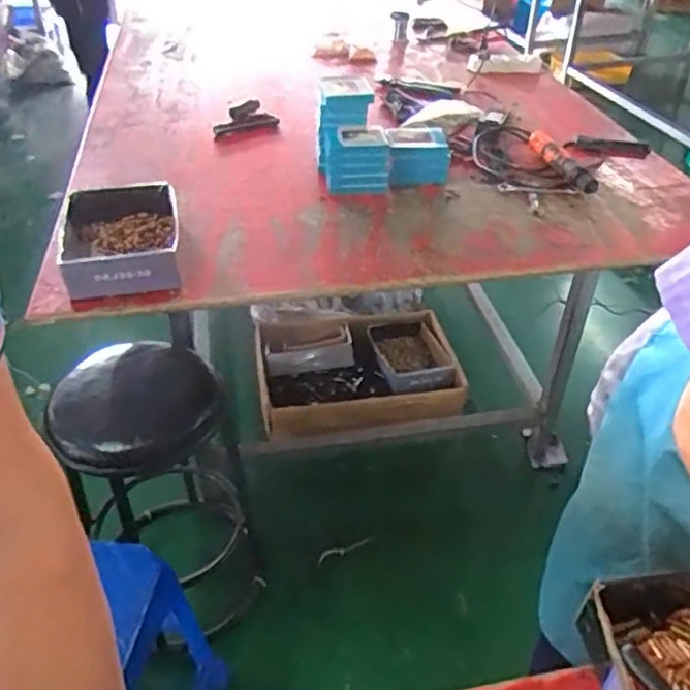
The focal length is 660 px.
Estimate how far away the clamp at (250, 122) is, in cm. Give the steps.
Edges: (212, 130), (278, 117)
Real size ≈ 15.5 cm
Size in the image = sqrt((278 - 212)^2 + (130 - 117)^2) = 67 px
Distance from the camera = focal length * real size / size in the image = 660 * 15.5 / 67 = 152.7 cm
